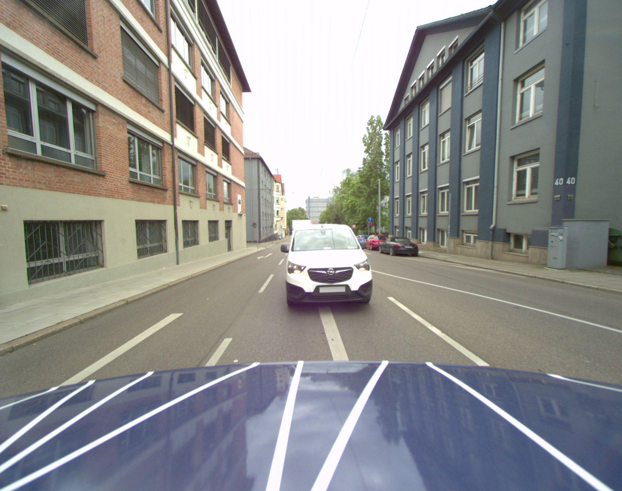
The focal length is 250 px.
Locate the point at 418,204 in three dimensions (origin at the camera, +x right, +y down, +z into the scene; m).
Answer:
(9.48, -3.65, 22.65)

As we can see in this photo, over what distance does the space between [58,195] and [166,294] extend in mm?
3835

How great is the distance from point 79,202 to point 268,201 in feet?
143

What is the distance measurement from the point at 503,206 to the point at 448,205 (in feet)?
17.6

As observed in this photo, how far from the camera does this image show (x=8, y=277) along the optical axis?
526 cm

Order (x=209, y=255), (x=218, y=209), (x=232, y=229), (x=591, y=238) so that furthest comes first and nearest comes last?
(x=232, y=229) > (x=218, y=209) > (x=209, y=255) > (x=591, y=238)

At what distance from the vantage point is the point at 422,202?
22383 millimetres

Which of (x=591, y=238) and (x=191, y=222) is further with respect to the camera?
(x=191, y=222)

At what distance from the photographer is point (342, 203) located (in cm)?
5028

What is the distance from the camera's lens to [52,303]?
5.92 m

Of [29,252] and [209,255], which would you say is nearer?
[29,252]

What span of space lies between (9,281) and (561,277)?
16151 mm

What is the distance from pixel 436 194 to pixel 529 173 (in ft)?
24.8

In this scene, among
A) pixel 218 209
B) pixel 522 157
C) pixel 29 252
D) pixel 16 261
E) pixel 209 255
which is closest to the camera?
pixel 16 261

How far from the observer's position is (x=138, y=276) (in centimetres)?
961

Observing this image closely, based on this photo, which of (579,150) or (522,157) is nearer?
(579,150)

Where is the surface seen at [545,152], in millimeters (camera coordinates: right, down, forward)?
(9985, -3986, 11017)

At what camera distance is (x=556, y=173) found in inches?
412

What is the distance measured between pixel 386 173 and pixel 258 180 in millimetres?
20462

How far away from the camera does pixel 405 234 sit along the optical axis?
25763mm

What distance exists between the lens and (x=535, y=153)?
38.5 ft

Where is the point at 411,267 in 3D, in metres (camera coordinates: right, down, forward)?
(4.83, 1.04, 12.43)

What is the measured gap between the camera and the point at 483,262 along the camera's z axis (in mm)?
14068
